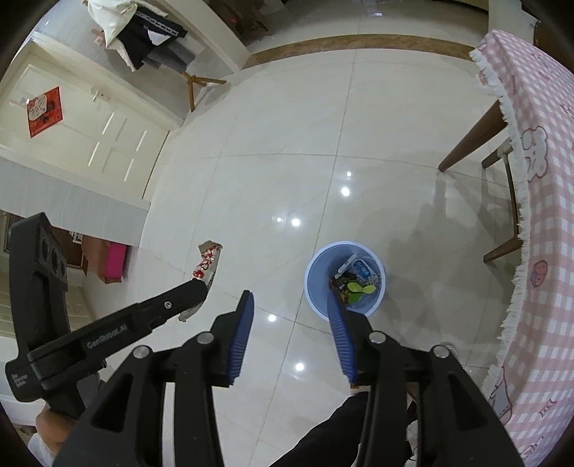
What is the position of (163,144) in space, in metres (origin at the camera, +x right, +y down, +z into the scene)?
(-1.280, -0.978, 1.829)

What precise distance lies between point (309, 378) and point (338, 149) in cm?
107.1

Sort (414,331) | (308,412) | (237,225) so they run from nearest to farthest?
1. (414,331)
2. (308,412)
3. (237,225)

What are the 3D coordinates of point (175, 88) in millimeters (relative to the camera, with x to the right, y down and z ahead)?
(-1081, -1447, 1524)

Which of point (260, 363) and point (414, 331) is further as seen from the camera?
point (260, 363)

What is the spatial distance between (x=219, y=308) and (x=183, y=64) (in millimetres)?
1753

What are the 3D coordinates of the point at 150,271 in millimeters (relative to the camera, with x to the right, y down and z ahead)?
(-1098, 237, 1481)

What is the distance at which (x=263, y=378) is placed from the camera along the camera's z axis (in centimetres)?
92.4

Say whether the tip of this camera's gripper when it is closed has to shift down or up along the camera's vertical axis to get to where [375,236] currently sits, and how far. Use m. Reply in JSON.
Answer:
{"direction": "up", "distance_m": 0.055}

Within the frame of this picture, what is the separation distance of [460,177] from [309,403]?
3.967ft

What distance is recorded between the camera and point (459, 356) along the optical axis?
1.936 feet

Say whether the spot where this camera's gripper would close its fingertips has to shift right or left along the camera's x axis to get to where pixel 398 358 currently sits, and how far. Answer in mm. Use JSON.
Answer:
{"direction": "right", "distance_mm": 38}

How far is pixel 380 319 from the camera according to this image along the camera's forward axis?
0.77m

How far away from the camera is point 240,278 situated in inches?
42.59

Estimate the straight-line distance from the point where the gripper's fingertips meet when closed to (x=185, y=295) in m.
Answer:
0.08

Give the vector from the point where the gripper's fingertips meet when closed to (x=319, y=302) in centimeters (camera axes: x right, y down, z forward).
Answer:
(9.6, 16.3, 56.4)

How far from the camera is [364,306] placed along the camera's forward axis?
0.72 metres

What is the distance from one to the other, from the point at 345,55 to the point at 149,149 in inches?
75.52

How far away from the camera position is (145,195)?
1759 mm

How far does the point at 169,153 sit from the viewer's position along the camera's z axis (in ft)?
5.62

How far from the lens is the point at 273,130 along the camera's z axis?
1193 millimetres

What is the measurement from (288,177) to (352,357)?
1.07m

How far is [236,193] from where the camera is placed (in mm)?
1205

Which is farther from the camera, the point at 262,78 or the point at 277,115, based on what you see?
the point at 262,78

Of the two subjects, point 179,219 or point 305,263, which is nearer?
point 305,263

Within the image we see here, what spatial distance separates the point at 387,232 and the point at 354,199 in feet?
0.66

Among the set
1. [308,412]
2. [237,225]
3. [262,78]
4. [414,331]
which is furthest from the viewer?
[262,78]
